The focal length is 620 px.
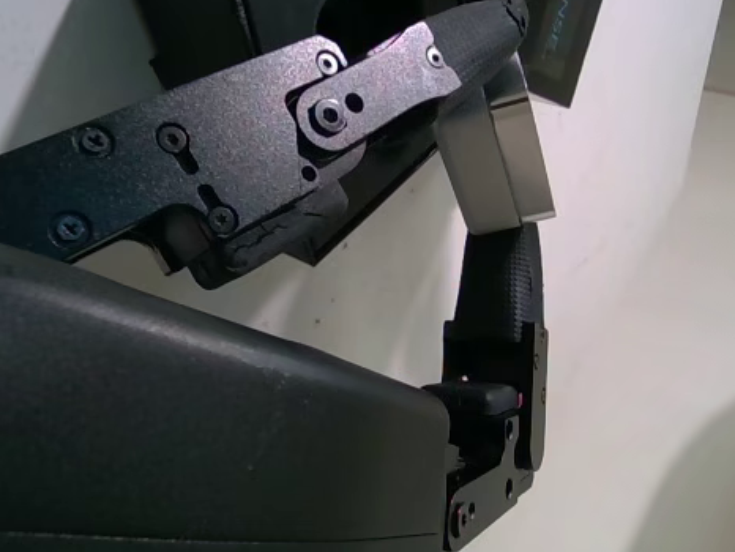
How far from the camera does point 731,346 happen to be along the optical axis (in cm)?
100.3

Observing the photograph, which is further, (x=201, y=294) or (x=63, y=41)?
(x=201, y=294)

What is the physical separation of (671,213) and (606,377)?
28.9 cm

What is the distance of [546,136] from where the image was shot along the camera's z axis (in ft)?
1.293

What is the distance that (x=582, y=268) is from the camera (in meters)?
0.591

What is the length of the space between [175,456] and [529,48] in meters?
0.219

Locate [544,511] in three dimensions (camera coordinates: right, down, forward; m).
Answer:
(0.269, 0.356, 0.940)

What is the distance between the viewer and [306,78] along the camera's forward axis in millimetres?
90

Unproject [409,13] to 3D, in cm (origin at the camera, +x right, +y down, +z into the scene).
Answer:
(1.2, -7.5, 17.3)

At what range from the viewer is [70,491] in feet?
0.177

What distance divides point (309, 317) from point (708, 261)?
3.402 feet

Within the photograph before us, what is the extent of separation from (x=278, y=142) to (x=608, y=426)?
3.336ft

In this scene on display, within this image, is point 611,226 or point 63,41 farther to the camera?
point 611,226

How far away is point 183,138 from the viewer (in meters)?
0.079

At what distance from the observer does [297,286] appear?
24.1cm

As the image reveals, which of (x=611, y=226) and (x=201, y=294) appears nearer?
(x=201, y=294)

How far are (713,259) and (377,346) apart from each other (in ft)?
3.219

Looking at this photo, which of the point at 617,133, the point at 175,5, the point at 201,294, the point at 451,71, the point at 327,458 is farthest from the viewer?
the point at 617,133

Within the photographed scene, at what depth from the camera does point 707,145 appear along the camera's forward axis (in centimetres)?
119.9

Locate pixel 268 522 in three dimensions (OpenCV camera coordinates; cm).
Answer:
(-1.0, 2.6, 6.8)

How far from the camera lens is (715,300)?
1040 millimetres

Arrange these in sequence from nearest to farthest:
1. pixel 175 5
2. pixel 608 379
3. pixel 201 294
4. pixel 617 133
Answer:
pixel 175 5 < pixel 201 294 < pixel 617 133 < pixel 608 379

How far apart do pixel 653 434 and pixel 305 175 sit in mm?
1033
